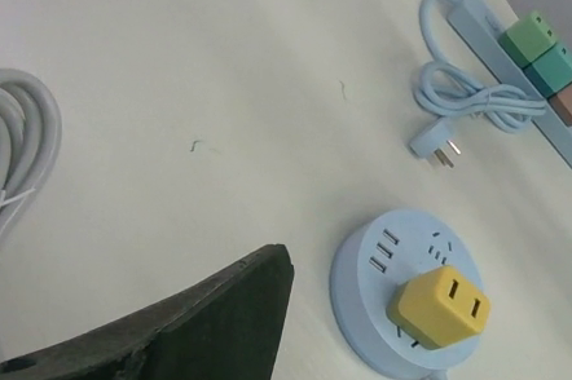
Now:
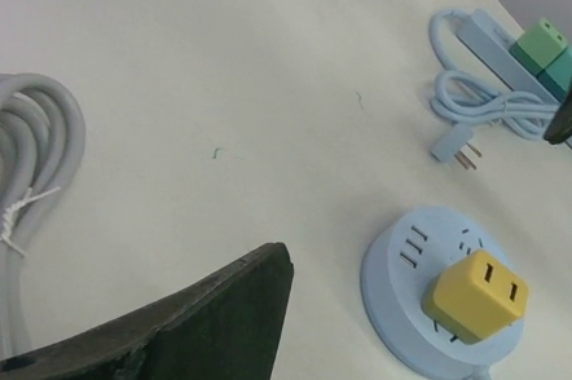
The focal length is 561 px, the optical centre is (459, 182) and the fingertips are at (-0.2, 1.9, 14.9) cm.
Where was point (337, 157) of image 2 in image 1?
[316, 152]
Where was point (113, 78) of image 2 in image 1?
[92, 64]
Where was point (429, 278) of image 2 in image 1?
[396, 284]
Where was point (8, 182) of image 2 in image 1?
out of view
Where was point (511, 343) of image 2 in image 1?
[470, 348]
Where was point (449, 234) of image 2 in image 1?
[420, 238]
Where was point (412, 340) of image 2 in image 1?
[375, 344]
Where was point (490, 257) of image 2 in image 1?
[456, 271]
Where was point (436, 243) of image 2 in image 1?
[407, 247]
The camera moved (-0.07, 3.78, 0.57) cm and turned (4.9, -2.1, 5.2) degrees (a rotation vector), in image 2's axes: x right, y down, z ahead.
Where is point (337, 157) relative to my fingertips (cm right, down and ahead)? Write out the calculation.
In image 1: (316, 152)
Lens distortion: small
With the camera's turn undone = (316, 152) rotated by (-4.9, 2.1, -5.2) degrees = (338, 212)
Parallax in y = 212 − 157 = 55 px
Pixels from centre = 212 − 182 = 30 px
Depth = (focal length × move down − pixels from centre × move ahead) ÷ parallax = (561 × 3.78 − 30 × 0.57) ÷ 55 = (2120.58 − 17.1) ÷ 55 = 2103.48 ÷ 55 = 38.2 cm
Right of the camera = (x − centre x) × depth ÷ focal length = (337 − 459) × 38.2 ÷ 561 = -8.3 cm
Down from the camera = (y − centre y) × depth ÷ focal length = (157 − 182) × 38.2 ÷ 561 = -1.7 cm
Offset = (right, down, depth) − fingertips = (-8.3, -1.7, 38.2) − (-0.2, 1.9, 14.9) = (-8.1, -3.6, 23.3) cm
If I closed now, would that point be between the fingertips? no
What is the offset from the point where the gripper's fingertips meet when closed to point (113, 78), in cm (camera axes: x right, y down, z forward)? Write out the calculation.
In image 1: (92, 64)
Lens distortion: small
With the camera's turn undone = (92, 64) rotated by (-4.9, 2.1, -5.2) degrees = (118, 147)
Parallax in y = 147 − 78 = 69 px
Pixels from centre = 147 − 182 = -35 px
Depth = (focal length × move down − pixels from centre × move ahead) ÷ parallax = (561 × 3.78 − (-35) × 0.57) ÷ 69 = (2120.58 − (-19.95)) ÷ 69 = 2140.53 ÷ 69 = 31.0 cm
Right of the camera ≈ -19.3 cm
Down from the camera ≈ -5.9 cm
Offset = (right, down, depth) − fingertips = (-19.3, -5.9, 31.0) − (-0.2, 1.9, 14.9) = (-19.1, -7.8, 16.1) cm
If I closed now, would that point be between the fingertips? no
